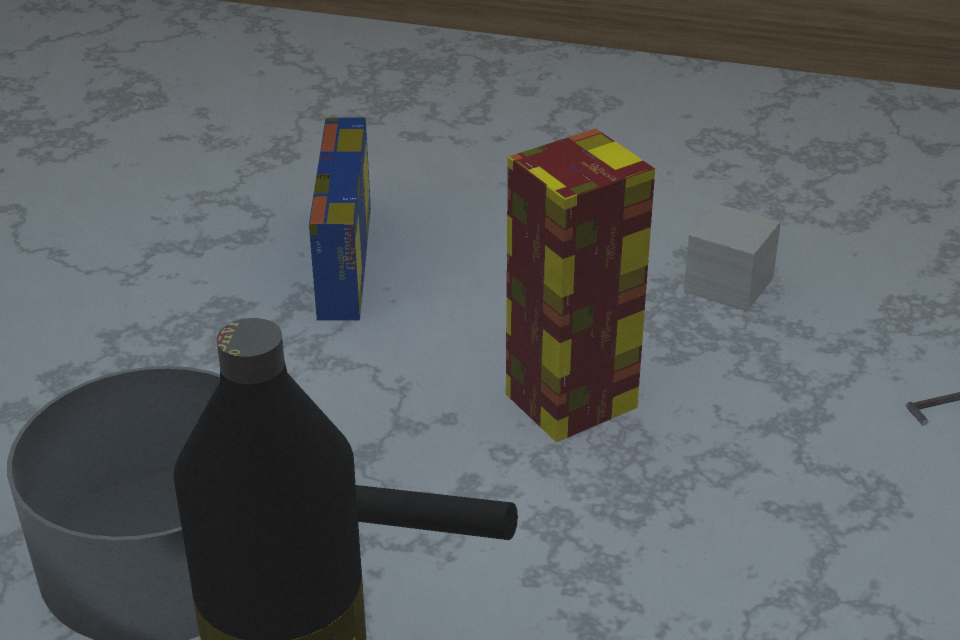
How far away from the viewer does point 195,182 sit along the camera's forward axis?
1.413 metres

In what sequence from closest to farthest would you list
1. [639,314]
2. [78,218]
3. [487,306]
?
[639,314], [487,306], [78,218]

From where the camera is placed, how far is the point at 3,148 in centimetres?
146.8

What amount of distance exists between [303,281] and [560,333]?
31.4 cm

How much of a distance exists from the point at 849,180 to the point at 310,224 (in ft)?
1.771

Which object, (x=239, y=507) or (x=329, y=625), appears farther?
(x=329, y=625)

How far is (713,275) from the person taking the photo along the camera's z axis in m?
1.237

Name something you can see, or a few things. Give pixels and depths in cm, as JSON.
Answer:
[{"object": "box", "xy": [576, 280], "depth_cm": 102.7}, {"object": "pot", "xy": [128, 489], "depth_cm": 105.8}]

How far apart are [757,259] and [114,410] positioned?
0.525 metres

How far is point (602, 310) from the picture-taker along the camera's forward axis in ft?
3.469

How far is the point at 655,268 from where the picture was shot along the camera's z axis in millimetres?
1292

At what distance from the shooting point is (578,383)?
42.64 inches

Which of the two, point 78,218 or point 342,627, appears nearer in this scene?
point 342,627

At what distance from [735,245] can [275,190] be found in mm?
444

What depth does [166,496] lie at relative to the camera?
1.052m

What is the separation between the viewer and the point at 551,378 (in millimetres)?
1077

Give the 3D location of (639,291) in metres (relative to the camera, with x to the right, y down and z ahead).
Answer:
(0.114, -0.020, 1.069)

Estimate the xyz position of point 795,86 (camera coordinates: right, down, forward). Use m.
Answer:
(0.331, -0.245, 1.570)
